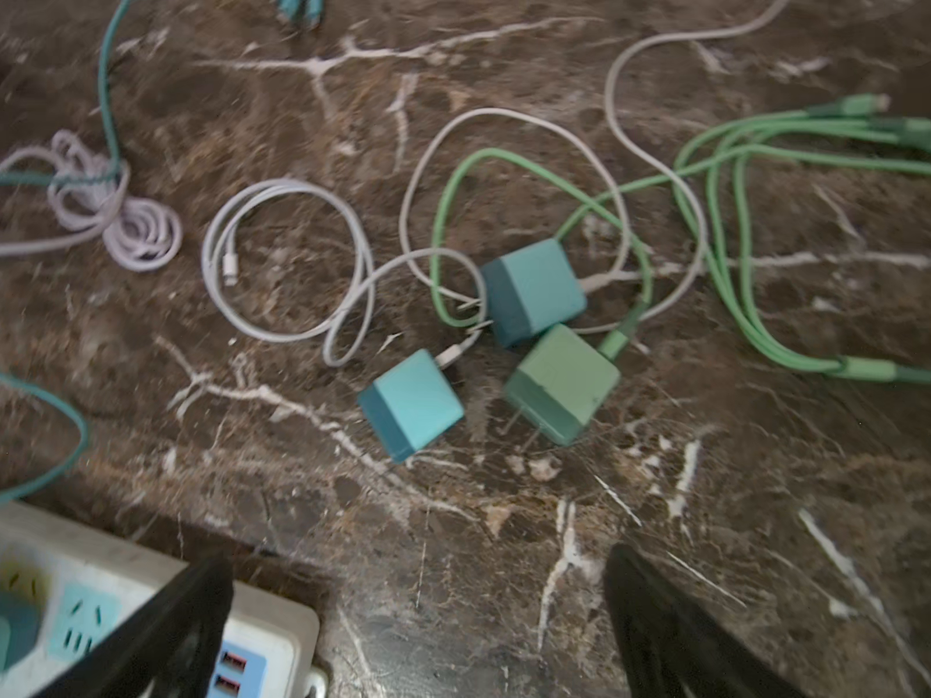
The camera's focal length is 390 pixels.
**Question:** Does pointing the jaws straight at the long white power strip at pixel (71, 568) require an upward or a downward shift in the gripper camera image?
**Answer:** down

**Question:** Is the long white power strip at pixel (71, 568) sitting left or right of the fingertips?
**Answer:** left

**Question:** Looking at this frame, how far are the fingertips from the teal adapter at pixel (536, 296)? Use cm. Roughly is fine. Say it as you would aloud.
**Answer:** fourteen centimetres

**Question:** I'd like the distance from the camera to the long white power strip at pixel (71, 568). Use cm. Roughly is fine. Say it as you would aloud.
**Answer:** twenty-one centimetres

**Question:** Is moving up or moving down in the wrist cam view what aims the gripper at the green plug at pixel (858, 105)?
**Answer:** up

